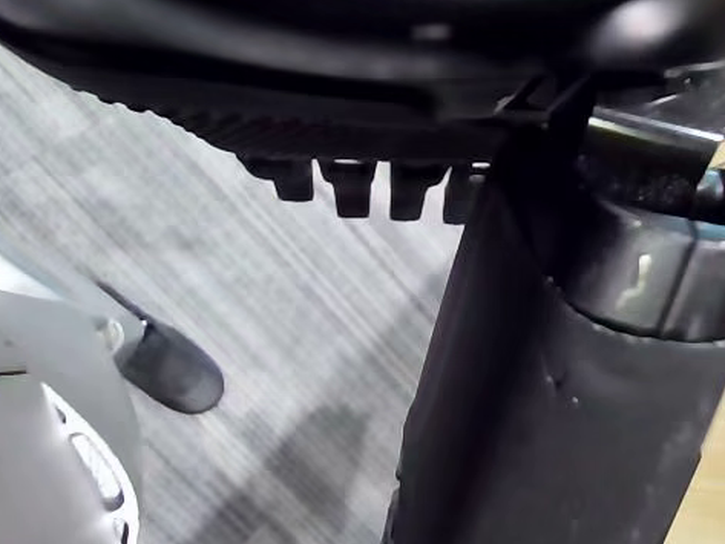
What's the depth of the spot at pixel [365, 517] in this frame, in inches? The depth is 24.1in.
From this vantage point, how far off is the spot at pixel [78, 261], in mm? Close to 579mm.
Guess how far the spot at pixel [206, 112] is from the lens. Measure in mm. Somewhere near 64mm.
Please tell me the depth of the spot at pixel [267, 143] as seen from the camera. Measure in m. Estimated at 0.078m.
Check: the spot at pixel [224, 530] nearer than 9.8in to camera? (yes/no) No.
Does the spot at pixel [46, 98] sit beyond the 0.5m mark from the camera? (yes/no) Yes.
